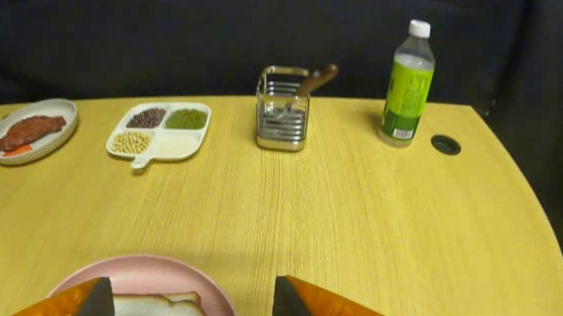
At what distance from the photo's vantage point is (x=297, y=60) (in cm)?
63.4

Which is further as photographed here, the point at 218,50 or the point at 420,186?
the point at 218,50

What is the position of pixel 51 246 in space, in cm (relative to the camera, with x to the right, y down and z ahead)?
(-27.3, 12.8, 31.9)

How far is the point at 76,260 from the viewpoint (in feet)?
1.01

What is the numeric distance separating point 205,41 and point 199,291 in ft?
1.68

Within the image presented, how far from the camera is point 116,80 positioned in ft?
2.07

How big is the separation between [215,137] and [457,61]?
0.58 m

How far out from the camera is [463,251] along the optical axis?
338 mm

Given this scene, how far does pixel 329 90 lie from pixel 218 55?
244 millimetres

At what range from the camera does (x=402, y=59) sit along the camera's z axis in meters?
0.42

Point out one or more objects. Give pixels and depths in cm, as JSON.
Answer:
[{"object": "pink plate", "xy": [225, 311], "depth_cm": 26.5}, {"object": "wooden table", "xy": [389, 225], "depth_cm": 37.4}, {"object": "green-labelled bottle", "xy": [407, 85], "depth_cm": 43.2}, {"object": "metal utensil holder", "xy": [283, 110], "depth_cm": 45.5}]

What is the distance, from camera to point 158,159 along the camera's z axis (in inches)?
18.40

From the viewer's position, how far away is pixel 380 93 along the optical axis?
27.26 inches

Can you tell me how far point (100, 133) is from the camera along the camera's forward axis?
52.5 centimetres

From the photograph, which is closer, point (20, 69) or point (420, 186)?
point (420, 186)

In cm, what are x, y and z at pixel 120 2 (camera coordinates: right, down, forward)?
(-28.5, -34.6, 50.7)

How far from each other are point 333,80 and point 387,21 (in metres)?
0.18
